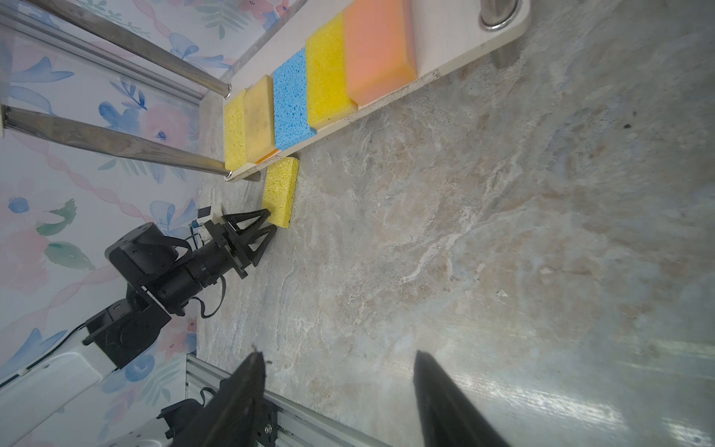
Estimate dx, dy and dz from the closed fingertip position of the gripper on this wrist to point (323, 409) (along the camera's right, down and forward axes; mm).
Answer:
(-21, 221, 297)

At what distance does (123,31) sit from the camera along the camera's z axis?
0.378 m

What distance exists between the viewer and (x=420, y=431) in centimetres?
29.7

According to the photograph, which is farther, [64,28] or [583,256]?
[64,28]

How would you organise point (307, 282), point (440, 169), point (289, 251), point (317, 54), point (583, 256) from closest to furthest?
point (583, 256)
point (440, 169)
point (317, 54)
point (307, 282)
point (289, 251)

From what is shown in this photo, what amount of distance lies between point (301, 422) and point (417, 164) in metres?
0.424

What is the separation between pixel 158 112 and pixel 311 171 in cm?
60.1

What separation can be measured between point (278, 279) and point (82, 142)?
1.104 feet

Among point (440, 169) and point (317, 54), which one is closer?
point (440, 169)

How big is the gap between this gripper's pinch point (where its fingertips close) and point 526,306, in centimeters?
23.7

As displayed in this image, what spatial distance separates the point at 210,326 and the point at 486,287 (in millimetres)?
634

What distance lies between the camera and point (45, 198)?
541mm

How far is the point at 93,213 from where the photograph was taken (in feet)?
1.959

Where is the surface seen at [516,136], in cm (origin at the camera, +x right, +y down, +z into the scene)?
(18.2, -8.3, 25.6)

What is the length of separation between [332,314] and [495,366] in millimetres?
219

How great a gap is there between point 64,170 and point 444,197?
0.800 metres

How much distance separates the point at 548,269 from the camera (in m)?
0.234

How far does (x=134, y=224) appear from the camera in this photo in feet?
2.154

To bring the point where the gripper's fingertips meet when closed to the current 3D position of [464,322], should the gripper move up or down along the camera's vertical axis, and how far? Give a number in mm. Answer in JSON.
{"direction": "down", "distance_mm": 51}

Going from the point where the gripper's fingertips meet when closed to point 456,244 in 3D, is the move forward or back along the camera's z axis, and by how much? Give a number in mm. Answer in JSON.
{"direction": "forward", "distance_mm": 192}

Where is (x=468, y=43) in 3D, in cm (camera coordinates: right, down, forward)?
(11.9, -15.4, 22.7)

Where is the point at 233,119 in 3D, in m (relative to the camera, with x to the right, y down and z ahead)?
(-0.195, -0.181, 0.466)

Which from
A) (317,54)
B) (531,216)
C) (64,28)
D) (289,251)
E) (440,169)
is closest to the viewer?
(531,216)

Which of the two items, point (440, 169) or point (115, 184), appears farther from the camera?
point (115, 184)

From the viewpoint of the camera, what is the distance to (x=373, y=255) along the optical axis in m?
0.354

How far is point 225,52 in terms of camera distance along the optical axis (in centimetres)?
64.9

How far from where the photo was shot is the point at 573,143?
22.9 cm
